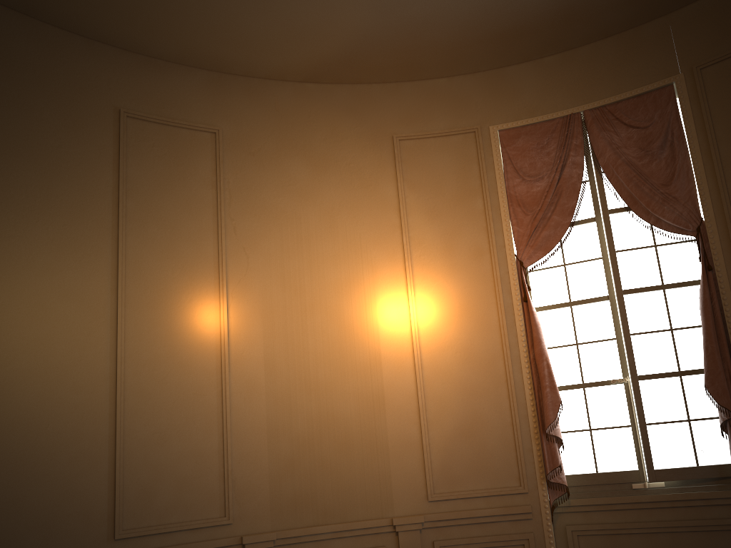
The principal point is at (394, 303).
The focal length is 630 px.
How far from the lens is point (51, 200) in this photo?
3929 millimetres

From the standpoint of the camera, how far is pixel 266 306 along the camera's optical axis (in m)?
4.53

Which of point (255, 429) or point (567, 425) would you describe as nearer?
point (255, 429)

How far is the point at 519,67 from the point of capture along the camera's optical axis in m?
5.08

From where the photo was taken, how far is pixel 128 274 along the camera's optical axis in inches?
163

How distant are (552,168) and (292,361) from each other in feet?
7.99

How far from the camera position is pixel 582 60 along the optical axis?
491 cm

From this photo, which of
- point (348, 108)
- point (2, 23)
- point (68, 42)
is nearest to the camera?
point (2, 23)

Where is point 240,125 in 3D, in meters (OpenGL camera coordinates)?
(-1.17, 1.35, -4.81)

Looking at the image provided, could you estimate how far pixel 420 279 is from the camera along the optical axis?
4802mm

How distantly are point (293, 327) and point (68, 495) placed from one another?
1742 mm

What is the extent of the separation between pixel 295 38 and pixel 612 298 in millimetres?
2981

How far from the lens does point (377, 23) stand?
4.47 meters

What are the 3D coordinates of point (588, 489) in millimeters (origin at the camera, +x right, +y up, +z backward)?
(1383, -1327, -4516)

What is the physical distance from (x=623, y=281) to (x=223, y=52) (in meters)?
3.35

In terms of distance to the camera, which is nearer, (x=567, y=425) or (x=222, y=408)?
(x=222, y=408)

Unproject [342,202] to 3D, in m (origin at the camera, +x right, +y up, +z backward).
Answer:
(-0.41, 0.78, -4.89)

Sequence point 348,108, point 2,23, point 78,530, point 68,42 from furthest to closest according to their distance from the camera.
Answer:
point 348,108
point 68,42
point 2,23
point 78,530

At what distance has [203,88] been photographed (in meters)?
4.75

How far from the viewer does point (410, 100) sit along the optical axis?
203 inches

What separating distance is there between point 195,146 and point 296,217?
0.88m

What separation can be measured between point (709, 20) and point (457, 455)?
3.55 m
